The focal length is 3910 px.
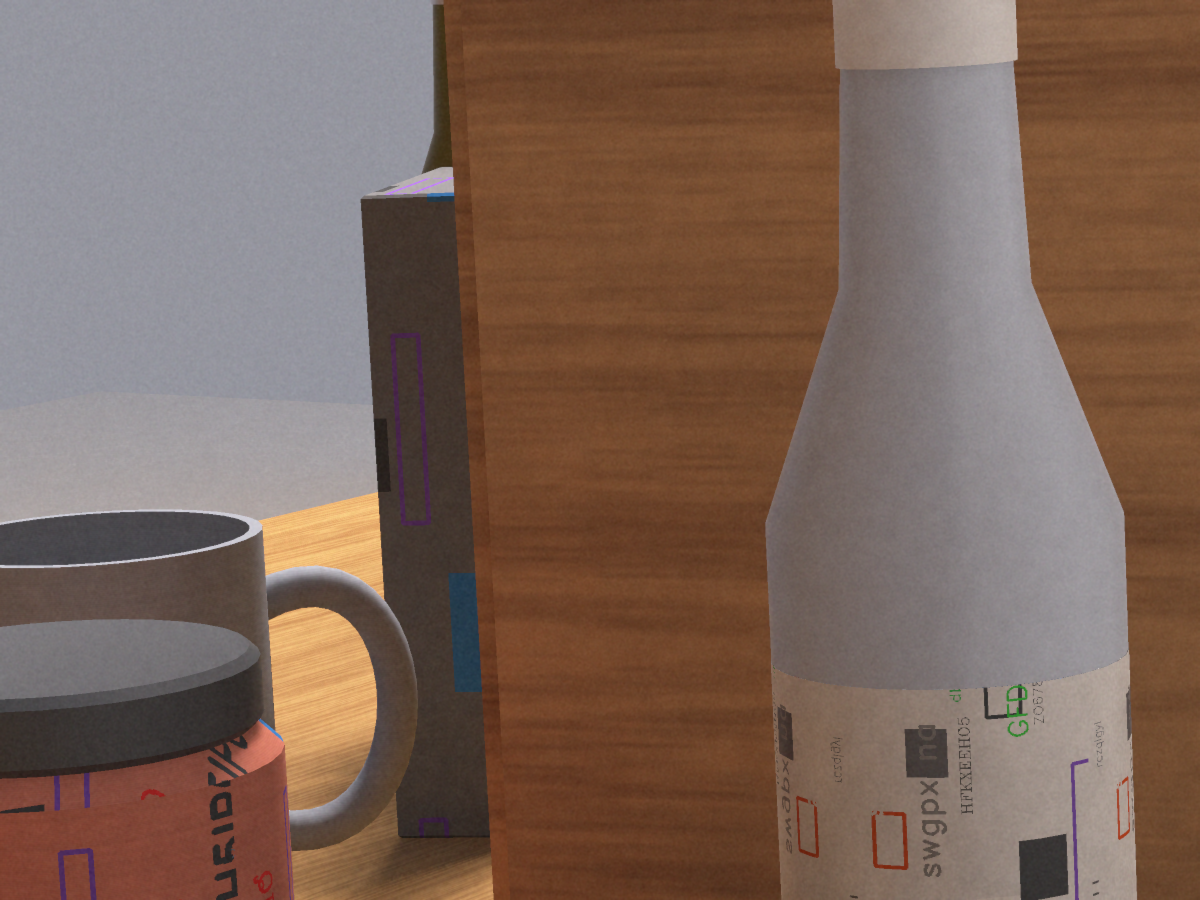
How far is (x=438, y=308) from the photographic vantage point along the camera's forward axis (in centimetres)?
100.7

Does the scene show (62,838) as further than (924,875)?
Yes

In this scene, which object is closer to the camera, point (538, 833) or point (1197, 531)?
point (1197, 531)

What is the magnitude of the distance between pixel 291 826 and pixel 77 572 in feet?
0.316

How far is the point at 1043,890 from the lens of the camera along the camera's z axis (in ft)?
2.089

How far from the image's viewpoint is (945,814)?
0.633 m

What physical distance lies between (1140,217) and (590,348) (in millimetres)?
118

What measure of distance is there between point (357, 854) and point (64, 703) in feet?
1.018

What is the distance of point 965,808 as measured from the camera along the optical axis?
0.632 m

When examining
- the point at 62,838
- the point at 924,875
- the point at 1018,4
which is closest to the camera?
the point at 924,875

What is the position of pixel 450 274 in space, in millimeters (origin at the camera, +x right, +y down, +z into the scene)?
(-38, -45, 1005)

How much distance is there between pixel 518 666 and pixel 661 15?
0.139m

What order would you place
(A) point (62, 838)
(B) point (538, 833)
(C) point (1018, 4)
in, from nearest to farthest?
(A) point (62, 838), (C) point (1018, 4), (B) point (538, 833)

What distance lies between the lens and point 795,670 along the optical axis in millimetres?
646

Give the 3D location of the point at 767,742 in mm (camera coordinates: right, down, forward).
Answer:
(34, 60, 800)

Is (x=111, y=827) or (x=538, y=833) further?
(x=538, y=833)

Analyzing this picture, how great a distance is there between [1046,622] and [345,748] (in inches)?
21.08

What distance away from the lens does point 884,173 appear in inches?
25.01

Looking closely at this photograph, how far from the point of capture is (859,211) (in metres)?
0.640

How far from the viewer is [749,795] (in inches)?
31.61

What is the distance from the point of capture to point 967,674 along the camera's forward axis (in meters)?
0.629

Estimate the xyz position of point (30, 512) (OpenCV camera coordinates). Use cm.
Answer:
(-84.6, 9.3, 581.5)

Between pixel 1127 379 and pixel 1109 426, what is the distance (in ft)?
0.033
